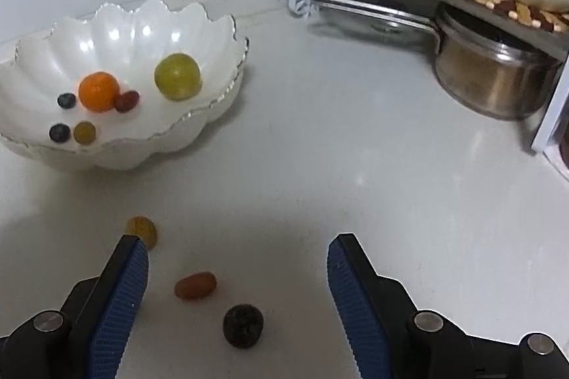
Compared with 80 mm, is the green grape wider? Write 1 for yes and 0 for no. 0
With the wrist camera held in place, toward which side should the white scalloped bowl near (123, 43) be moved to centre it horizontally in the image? right
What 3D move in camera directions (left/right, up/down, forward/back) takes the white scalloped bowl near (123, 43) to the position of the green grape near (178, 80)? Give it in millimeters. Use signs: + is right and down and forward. +85, +60, -88
